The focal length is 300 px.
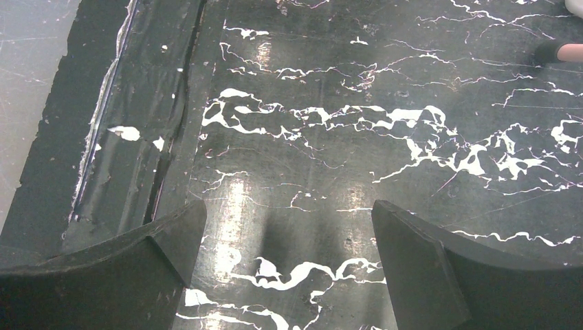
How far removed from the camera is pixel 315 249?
24.5 centimetres

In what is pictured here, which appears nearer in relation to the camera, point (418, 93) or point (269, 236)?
point (269, 236)

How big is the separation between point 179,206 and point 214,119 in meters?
0.08

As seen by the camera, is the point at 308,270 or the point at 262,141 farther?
the point at 262,141

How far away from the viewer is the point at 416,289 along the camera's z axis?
0.10 m

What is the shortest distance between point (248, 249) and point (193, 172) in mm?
83

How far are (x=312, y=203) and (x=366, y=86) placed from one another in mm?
118

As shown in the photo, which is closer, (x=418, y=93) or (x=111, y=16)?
(x=418, y=93)

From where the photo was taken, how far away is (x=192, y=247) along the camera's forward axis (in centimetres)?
12.9

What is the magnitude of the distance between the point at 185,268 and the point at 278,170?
147 millimetres

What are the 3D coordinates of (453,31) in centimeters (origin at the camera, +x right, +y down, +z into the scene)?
(15.4, -13.0, 28.1)

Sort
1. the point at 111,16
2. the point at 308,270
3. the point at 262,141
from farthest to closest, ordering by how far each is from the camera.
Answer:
the point at 111,16 > the point at 262,141 > the point at 308,270

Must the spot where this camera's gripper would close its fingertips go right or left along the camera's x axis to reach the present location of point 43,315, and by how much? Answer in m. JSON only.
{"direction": "left", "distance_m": 0.045}

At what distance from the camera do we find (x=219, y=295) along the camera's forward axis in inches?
9.44

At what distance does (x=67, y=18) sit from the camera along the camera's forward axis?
0.962ft

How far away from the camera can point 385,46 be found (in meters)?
0.28

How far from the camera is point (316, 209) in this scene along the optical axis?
0.25 meters

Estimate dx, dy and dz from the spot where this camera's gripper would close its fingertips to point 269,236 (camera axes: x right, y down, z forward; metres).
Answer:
(-0.017, 0.038, 0.099)

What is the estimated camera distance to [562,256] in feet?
0.78

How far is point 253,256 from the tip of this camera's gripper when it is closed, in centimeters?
11.4

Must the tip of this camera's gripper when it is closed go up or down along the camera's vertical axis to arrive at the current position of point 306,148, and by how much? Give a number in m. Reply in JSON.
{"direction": "up", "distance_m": 0.036}

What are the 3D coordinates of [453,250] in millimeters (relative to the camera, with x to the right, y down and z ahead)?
(44, 22, 81)

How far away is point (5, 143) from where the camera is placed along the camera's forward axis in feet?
0.88

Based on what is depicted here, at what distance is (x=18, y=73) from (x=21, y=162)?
9.0 cm

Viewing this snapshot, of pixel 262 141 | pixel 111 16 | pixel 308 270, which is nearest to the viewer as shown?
pixel 308 270

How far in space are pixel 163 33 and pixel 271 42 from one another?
108mm

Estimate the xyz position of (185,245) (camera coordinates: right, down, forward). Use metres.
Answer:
(-0.043, 0.032, 0.121)
